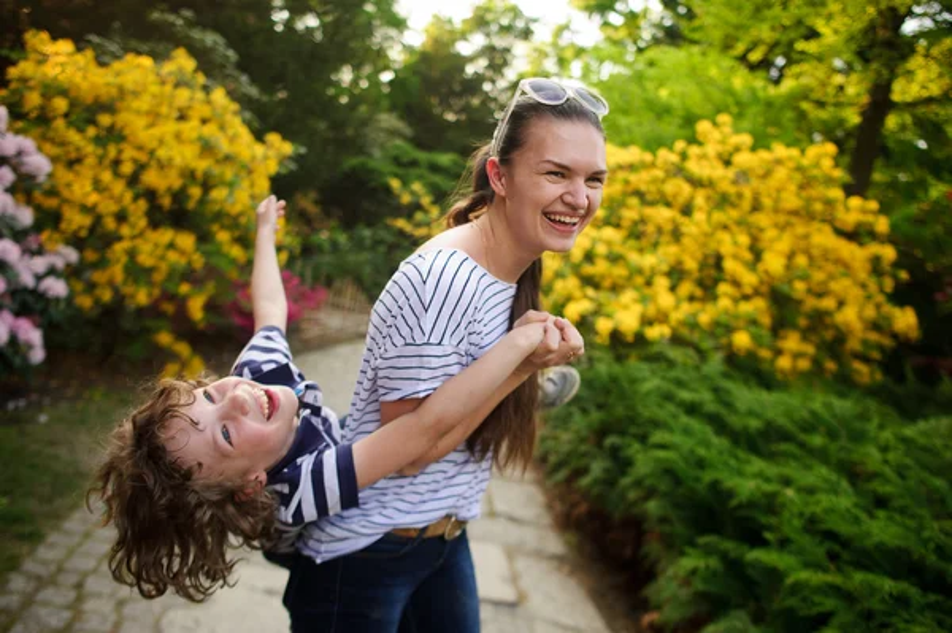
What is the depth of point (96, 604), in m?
2.680
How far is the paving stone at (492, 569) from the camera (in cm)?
342.0
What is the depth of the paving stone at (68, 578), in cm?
280.5
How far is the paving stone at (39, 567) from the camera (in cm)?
282.8
